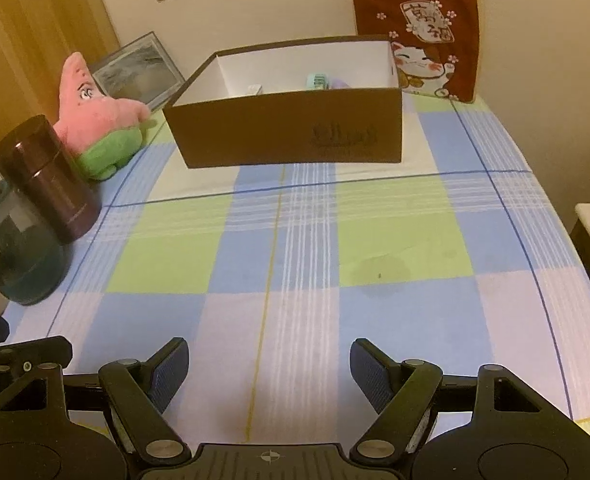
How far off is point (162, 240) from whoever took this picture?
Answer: 468 mm
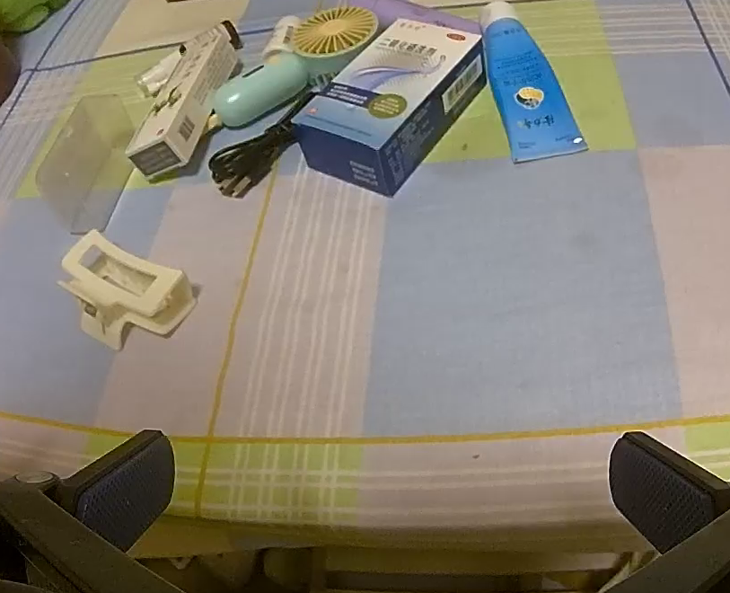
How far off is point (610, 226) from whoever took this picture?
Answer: 342 mm
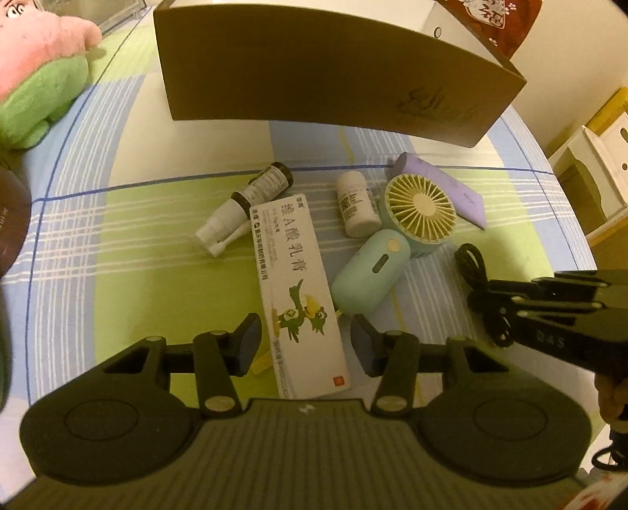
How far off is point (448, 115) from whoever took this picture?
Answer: 254 mm
